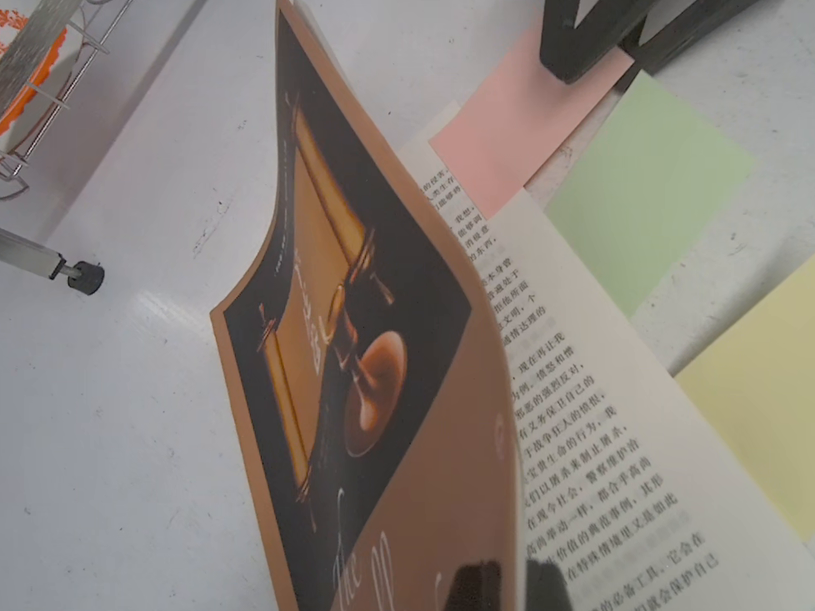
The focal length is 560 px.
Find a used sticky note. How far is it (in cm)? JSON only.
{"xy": [660, 172], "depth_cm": 19.3}
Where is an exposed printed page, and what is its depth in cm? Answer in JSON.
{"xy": [687, 571], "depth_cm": 15.6}
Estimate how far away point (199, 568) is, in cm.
22.4
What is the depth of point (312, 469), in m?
0.199
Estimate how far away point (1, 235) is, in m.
0.275
